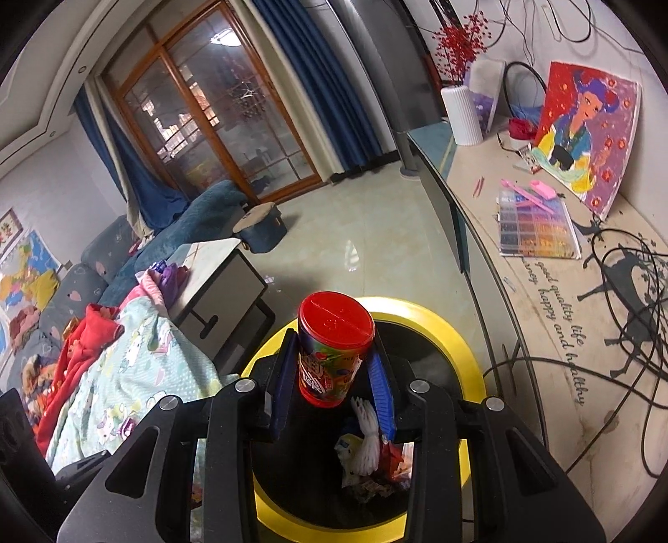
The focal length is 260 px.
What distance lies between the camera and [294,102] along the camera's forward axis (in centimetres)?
155.3

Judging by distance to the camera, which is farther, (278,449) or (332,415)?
(332,415)

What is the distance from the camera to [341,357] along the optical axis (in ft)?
0.335

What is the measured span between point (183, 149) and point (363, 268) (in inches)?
93.31

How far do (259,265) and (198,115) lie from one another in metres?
1.673

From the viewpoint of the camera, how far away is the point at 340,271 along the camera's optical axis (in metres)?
1.221

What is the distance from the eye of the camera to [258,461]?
0.731ft

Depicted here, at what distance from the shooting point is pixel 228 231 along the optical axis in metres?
2.042

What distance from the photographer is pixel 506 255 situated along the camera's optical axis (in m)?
0.334

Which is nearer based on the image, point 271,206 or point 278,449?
point 278,449

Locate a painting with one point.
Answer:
(588, 129)

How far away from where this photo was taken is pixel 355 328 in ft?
0.341

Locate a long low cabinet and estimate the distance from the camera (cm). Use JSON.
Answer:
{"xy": [542, 267], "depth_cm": 28.4}

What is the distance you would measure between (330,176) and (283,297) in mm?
1198

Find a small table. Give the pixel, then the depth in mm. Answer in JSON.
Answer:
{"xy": [221, 271], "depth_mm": 878}

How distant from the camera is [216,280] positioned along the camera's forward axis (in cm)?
86.8

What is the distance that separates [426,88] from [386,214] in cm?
88.5

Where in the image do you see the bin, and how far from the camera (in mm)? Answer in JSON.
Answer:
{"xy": [459, 346], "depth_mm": 200}

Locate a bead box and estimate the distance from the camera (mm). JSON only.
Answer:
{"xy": [536, 229], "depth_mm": 306}

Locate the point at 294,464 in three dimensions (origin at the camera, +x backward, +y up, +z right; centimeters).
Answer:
(-26.9, -25.3, -5.0)

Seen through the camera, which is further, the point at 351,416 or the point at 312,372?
the point at 351,416

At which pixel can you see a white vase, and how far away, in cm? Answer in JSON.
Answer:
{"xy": [461, 112], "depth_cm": 59.1}

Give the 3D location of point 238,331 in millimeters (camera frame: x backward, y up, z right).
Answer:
(-1004, -238, -390)
